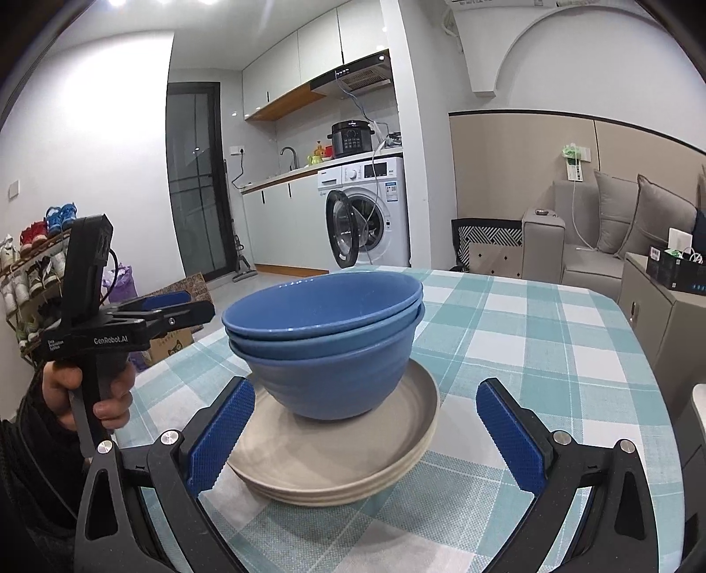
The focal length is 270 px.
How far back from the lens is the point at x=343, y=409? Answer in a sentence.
The distance from the camera to the point at x=343, y=409 is 18.9 cm.
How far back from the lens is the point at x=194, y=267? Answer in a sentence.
The distance from the camera to the point at x=194, y=267 is 219.6 cm.
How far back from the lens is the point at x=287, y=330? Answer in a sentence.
The distance from the camera to the point at x=287, y=330 is 14.4 cm.
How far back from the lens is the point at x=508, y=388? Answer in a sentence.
The distance from the camera to the point at x=508, y=388 is 25.1 cm.
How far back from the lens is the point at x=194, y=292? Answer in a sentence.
The distance from the camera to the point at x=194, y=292 is 155.6 cm.
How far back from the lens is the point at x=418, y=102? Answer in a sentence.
The distance from the camera to the point at x=418, y=102 is 113.5 cm.
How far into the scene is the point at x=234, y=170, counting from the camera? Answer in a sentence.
From where the picture was taken, the point at x=234, y=170 is about 225.2 cm away.
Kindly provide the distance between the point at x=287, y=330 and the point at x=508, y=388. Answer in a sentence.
The distance of the point at x=287, y=330 from the point at x=508, y=388 is about 23.6 cm.
